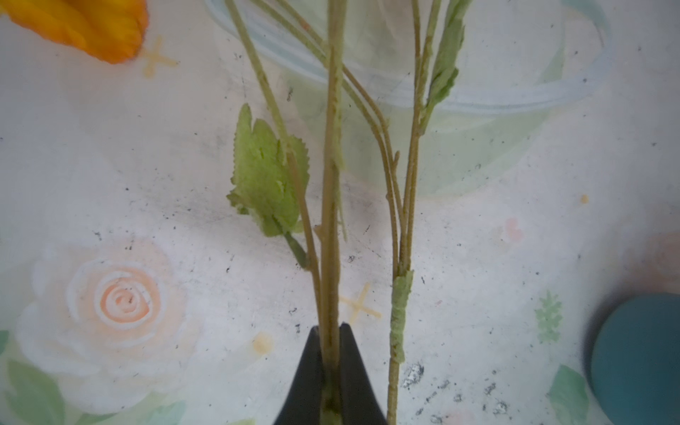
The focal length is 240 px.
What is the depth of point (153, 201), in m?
0.140
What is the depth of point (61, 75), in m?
0.133
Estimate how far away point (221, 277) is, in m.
0.145
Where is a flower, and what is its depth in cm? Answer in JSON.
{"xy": [107, 329], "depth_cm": 13.8}
